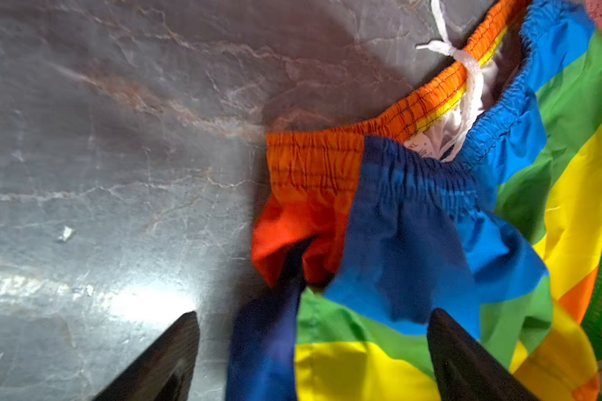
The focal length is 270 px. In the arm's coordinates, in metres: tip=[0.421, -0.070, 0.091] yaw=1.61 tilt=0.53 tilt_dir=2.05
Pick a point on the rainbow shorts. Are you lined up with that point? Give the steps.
Rainbow shorts: pixel (476, 236)
Going straight down, the gripper lands at: (260, 250)
Offset right in the picture ≈ 0.114 m
Offset up in the picture ≈ 0.001 m
Picture right, in the arm's axes = (cos(yaw), sin(yaw)) = (cos(1.61), sin(1.61)) = (-0.039, 0.999)
Picture up, in the arm's axes = (-sin(yaw), cos(yaw)) = (-0.999, -0.039)
Move = offset right * picture right + offset up * picture up = 0.114 * (-0.039, 0.999) + 0.001 * (-0.999, -0.039) = (-0.005, 0.114) m
New position = tip + move = (0.421, -0.070) + (-0.005, 0.114) = (0.416, 0.044) m
Length of the move = sqrt((-0.005)^2 + 0.114^2) = 0.114 m
Lined up (within 0.02 m)? 0.114 >= 0.02, so no
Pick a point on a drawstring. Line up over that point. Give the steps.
Drawstring: pixel (441, 46)
Going straight down, the gripper lands at: (260, 250)
Offset right in the picture ≈ 0.151 m
Offset up in the picture ≈ 0.109 m
Picture right, in the arm's axes = (cos(yaw), sin(yaw)) = (cos(1.61), sin(1.61)) = (-0.039, 0.999)
Picture up, in the arm's axes = (-sin(yaw), cos(yaw)) = (-0.999, -0.039)
Move = offset right * picture right + offset up * picture up = 0.151 * (-0.039, 0.999) + 0.109 * (-0.999, -0.039) = (-0.115, 0.147) m
New position = tip + move = (0.421, -0.070) + (-0.115, 0.147) = (0.306, 0.077) m
Length of the move = sqrt((-0.115)^2 + 0.147^2) = 0.187 m
Lined up before the move (within 0.02 m)? 0.187 >= 0.02, so no
